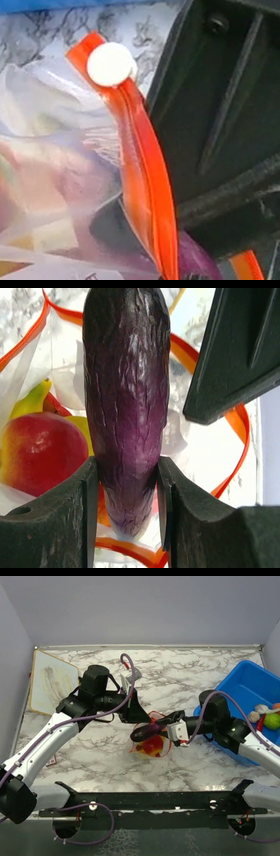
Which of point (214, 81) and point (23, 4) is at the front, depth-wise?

Point (214, 81), I think.

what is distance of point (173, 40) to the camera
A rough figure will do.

0.18 meters or so.

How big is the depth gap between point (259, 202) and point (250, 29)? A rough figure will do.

Estimated 0.03 meters.

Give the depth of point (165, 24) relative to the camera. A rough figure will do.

Roughly 0.53 meters from the viewpoint.

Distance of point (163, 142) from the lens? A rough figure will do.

Around 0.18 meters.

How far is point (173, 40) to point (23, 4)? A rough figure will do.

That's roughly 0.28 meters.

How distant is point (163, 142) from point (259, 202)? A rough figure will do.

It's about 0.04 meters.

